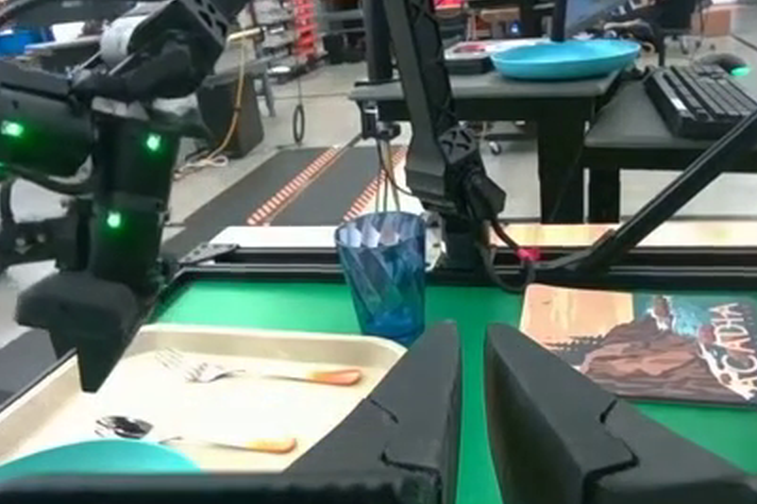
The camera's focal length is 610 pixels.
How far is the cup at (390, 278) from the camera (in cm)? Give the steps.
True size: about 7.6 cm
Edge pixels: (346, 278), (425, 278)
Size in pixels = 425 - 346 = 79 px
Depth = focal length * true size / size in pixels = 610 * 7.6 / 79 = 58.7 cm
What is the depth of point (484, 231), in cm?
67.6
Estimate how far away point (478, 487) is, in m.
0.431
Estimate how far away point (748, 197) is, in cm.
274.7
